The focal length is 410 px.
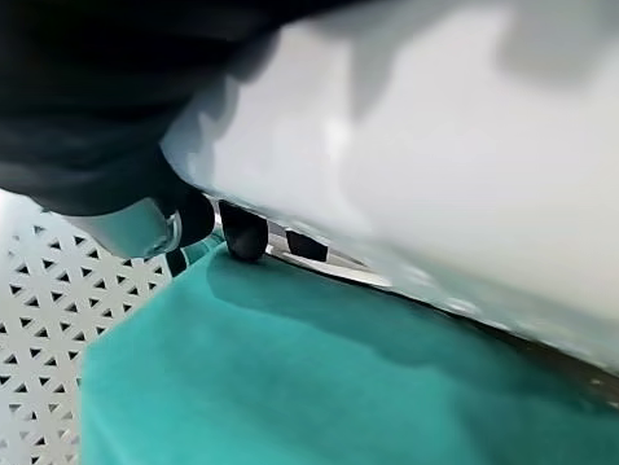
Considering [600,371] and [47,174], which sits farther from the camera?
[600,371]

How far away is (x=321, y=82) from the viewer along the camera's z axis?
0.201 feet

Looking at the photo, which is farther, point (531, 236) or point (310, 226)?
point (310, 226)

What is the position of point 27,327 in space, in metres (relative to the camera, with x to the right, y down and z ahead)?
(-0.139, 0.047, 0.202)

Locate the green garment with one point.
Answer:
(343, 422)

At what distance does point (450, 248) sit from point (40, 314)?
8.31 inches

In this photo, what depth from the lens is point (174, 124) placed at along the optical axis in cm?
8.5

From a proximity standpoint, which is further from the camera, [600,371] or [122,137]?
[600,371]

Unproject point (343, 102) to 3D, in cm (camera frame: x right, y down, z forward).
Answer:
(0.5, -1.9, 6.1)

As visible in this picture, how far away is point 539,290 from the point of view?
2.40 inches

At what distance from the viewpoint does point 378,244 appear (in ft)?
0.225

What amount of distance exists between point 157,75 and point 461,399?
103mm

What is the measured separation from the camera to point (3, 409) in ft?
0.662

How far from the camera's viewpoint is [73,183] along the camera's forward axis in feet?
0.291

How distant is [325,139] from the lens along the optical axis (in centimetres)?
6.6

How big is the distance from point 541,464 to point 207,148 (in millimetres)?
109

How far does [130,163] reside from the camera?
3.54 inches
